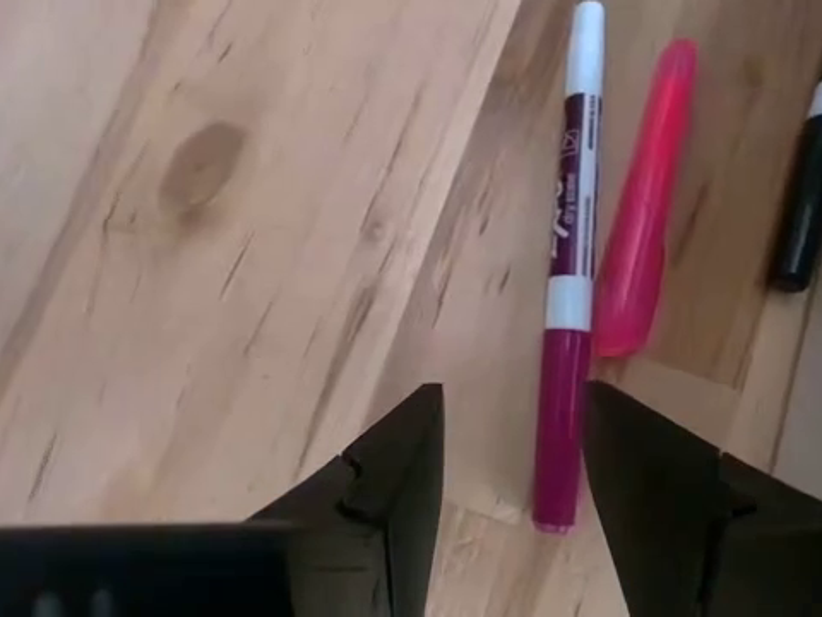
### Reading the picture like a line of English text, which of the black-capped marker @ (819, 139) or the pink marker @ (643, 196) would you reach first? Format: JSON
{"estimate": "the pink marker"}

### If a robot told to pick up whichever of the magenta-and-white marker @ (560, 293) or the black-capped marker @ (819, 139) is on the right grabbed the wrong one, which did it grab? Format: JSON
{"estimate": "the magenta-and-white marker"}

